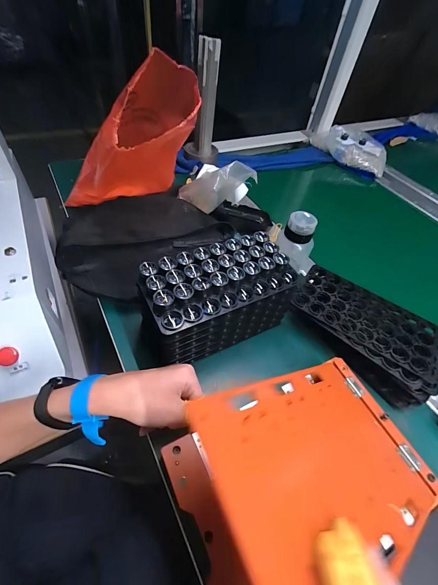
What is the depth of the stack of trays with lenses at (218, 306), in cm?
37.9
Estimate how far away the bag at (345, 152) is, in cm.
85.2
